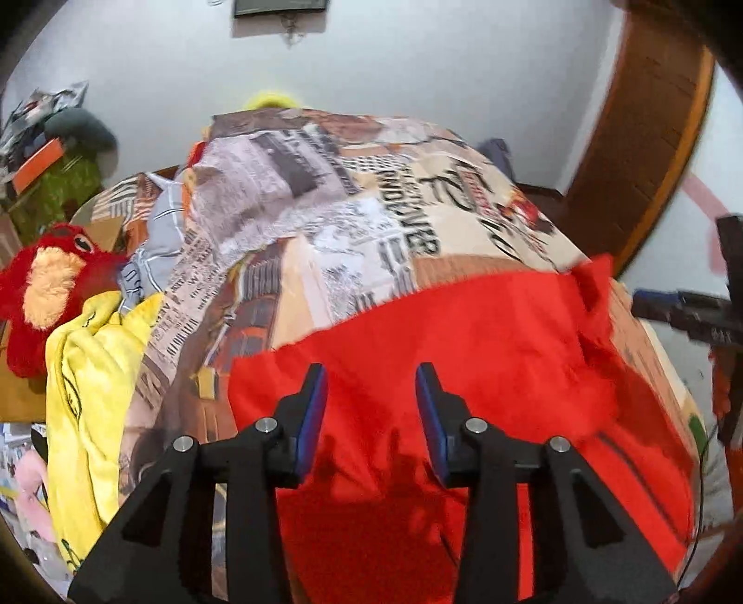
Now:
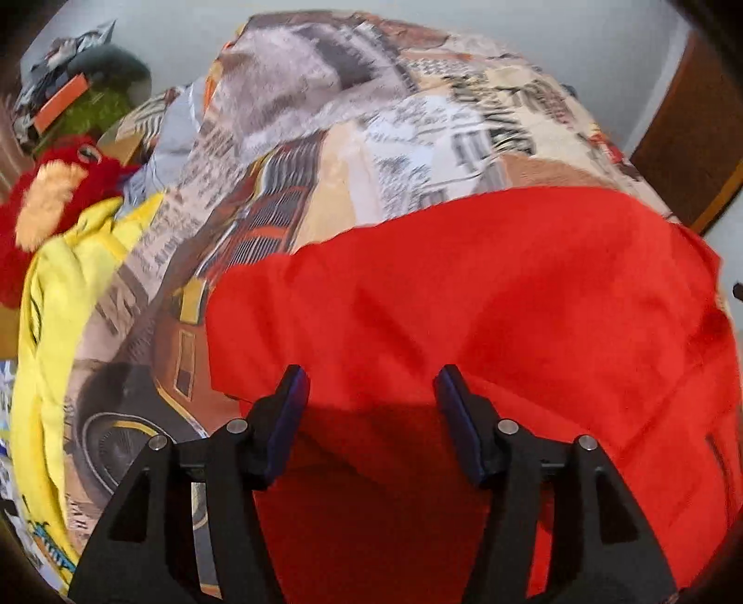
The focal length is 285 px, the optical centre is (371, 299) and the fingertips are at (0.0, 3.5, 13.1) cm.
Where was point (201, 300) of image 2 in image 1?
[214, 382]
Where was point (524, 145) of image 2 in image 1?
[432, 246]
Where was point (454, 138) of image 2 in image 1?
[379, 246]
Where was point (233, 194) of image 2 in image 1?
[219, 297]
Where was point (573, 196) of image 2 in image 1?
[467, 286]
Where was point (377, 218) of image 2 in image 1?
[327, 318]
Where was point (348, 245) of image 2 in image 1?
[312, 343]
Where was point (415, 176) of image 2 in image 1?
[351, 282]
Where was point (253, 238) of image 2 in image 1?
[242, 337]
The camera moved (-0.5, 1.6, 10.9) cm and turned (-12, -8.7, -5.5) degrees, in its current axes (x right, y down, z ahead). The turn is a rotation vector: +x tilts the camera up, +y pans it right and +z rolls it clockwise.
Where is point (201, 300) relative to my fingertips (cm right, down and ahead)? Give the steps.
In image 1: (214, 382)
Lens distortion: too large to triangulate
Depth: about 18.1 cm
Right of the camera: about -12.4 cm
Down from the camera: about 0.1 cm
From the fingertips = (right, down, depth) - fingertips = (-12.4, 0.1, 18.1) - (0.0, 3.5, 13.1) = (-12.4, -3.4, 5.0) cm
Would closing now pinch that exact spot? no
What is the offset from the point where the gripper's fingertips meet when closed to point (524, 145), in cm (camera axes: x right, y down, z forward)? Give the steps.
In image 1: (432, 246)
Lens distortion: too large to triangulate
Depth: about 20.7 cm
Right of the camera: about 14.1 cm
Down from the camera: about -14.2 cm
From the fingertips = (right, down, depth) - fingertips = (14.1, -14.2, 20.7) - (0.0, 3.5, 13.1) = (14.1, -17.7, 7.6) cm
Would closing now pinch that exact spot? no
